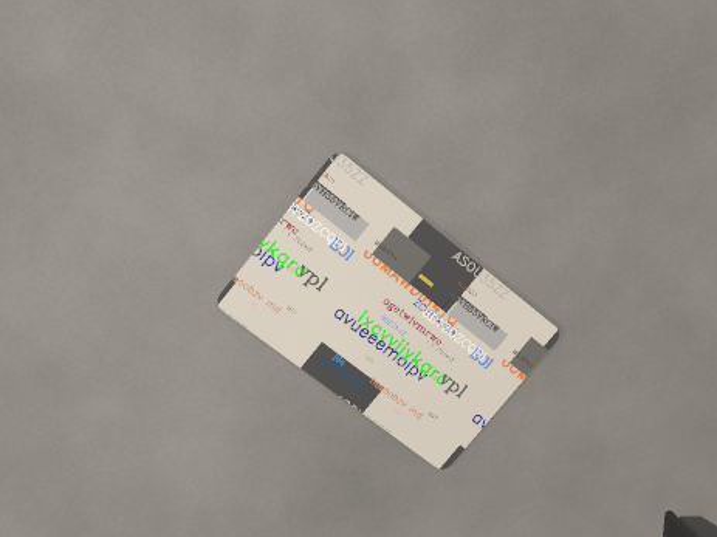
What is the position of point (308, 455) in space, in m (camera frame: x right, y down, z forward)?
(-0.015, 0.054, 0.233)

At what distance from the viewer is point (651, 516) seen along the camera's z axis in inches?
10.24

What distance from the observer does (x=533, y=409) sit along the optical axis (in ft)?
0.799

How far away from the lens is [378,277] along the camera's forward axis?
0.224 m

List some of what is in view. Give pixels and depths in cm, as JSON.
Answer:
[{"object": "card", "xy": [387, 313], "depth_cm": 22.7}]

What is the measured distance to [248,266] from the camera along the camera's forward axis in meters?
0.216

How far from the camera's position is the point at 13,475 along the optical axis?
21.8cm

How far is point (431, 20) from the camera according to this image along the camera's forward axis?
0.691ft

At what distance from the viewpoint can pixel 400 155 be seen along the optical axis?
0.714ft

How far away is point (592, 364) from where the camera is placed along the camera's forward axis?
9.60 inches
